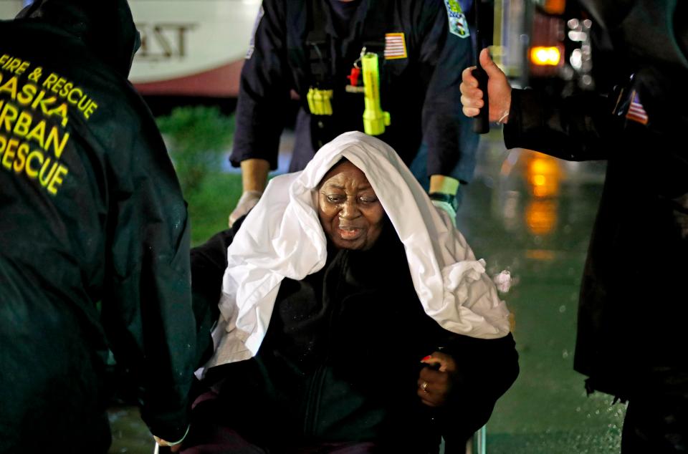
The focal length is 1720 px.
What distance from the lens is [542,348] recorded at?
9.49 metres

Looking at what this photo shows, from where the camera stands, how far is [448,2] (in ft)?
24.1

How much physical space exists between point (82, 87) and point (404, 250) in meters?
2.14

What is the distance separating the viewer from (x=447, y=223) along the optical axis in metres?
6.02

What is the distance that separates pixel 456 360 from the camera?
18.1 ft

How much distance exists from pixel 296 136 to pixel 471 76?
118 inches

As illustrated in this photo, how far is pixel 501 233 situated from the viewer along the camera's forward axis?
1380 centimetres

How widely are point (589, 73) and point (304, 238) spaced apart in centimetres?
1636

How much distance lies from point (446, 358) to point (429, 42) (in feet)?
7.12

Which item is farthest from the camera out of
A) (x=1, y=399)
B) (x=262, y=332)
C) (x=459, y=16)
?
(x=459, y=16)

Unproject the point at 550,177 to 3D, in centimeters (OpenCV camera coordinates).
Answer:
(219, -52, 1830)

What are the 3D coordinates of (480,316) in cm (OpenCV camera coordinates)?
(45, 29, 561)

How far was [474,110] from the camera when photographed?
531 cm

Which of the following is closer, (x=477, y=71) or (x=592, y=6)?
(x=592, y=6)

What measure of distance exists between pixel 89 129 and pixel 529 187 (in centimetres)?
1351

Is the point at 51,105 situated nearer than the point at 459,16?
Yes

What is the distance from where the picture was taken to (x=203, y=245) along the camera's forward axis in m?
6.38

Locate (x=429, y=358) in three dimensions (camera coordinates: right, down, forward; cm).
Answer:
(28, 42, 552)

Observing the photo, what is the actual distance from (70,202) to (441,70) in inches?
141

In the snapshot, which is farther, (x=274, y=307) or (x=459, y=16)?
(x=459, y=16)

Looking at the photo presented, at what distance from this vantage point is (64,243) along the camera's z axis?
3.91 metres

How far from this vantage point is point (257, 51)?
7.76m

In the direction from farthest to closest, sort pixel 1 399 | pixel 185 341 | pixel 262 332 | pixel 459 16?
1. pixel 459 16
2. pixel 262 332
3. pixel 185 341
4. pixel 1 399
